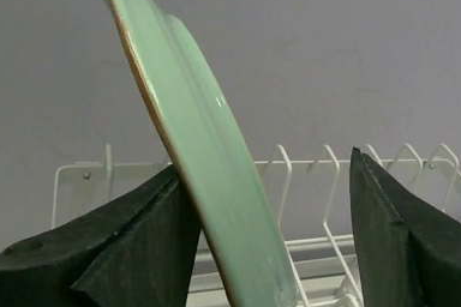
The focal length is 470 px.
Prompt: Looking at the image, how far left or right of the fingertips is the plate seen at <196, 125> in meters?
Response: 0.020 to the left

